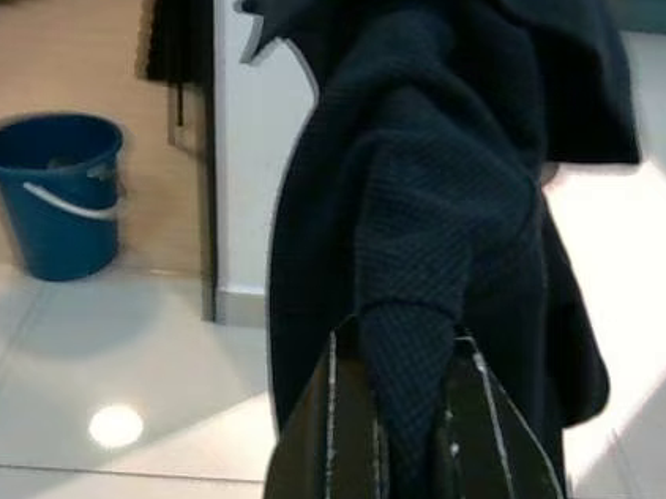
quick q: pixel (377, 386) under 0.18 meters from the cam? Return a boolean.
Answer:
True
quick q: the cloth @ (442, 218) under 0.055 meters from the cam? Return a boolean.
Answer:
False
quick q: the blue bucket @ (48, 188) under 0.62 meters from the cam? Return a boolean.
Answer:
False
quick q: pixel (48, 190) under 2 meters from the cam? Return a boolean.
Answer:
True
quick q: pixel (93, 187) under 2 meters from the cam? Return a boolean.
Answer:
True
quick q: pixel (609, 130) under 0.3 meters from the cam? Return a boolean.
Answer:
True
